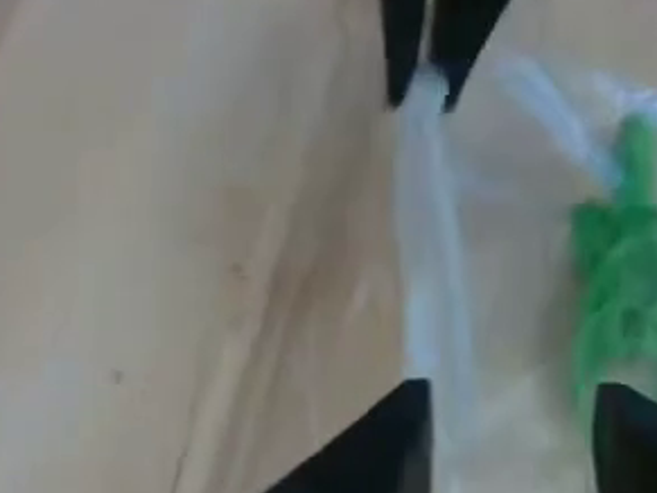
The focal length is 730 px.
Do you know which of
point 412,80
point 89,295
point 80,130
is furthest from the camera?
point 80,130

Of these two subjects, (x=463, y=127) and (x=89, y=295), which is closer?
(x=89, y=295)

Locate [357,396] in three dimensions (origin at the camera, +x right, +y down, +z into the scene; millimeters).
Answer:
(8, 40, 192)

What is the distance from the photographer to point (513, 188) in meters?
0.220

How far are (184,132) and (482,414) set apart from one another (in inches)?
4.66

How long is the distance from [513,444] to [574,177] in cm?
8.7

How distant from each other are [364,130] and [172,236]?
2.56 inches

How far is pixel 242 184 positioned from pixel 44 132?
5.7 cm

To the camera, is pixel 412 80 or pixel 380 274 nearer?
pixel 412 80

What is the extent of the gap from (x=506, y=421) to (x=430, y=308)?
0.038 metres

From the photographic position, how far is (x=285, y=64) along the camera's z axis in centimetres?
23.7

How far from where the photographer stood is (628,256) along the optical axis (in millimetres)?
202

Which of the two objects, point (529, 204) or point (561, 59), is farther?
point (561, 59)

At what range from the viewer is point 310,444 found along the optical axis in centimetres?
18.7

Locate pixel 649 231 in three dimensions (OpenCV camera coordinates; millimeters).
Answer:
(95, -5, 206)

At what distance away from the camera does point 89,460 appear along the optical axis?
7.28 inches

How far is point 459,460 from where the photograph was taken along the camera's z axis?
18.5 cm

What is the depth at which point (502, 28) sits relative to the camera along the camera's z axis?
24.7cm

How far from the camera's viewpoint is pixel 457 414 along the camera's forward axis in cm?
19.0

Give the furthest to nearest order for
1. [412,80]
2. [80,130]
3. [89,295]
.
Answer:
[80,130]
[89,295]
[412,80]

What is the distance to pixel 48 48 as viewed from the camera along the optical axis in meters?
0.236

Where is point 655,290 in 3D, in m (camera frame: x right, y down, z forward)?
(0.094, 0.012, 0.198)

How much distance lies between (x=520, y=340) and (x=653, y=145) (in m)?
0.084
